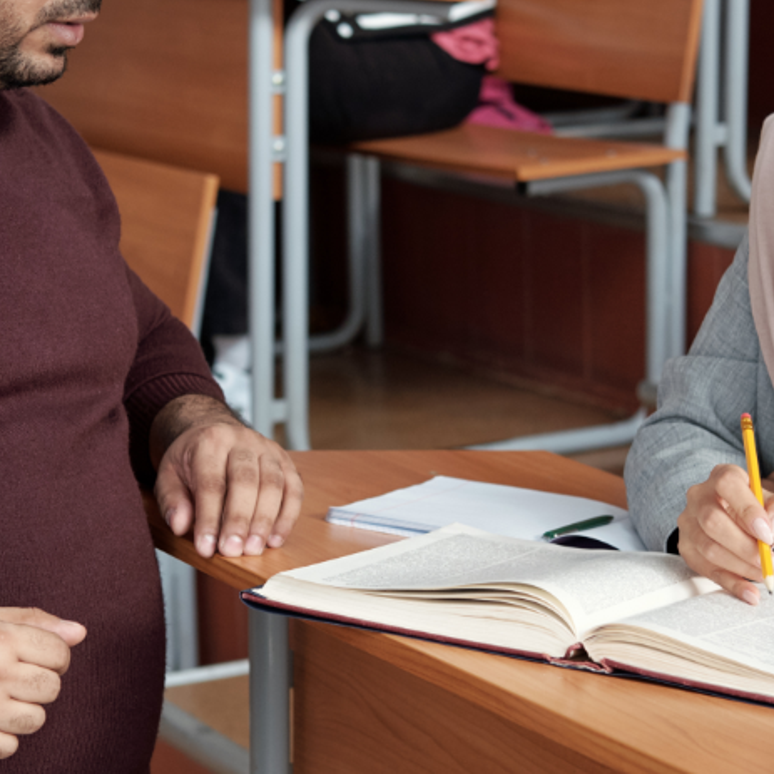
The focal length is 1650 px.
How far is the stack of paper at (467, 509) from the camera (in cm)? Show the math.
Opposite edges: (329, 508), (634, 530)
Physical size across the view ≈ 25.5 cm
Apparent size = √((634 − 329)² + (530 − 508)²) = 306 px
Distance = focal length × physical size / apparent size = 1650 × 25.5 / 306 = 137.5 cm
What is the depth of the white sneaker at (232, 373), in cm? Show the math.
Opposite edges: (244, 334), (246, 421)
Physical size across the view ≈ 15.0 cm
Apparent size = √((246 − 244)² + (421 − 334)²) = 87 px
Distance = focal length × physical size / apparent size = 1650 × 15.0 / 87 = 284.5 cm
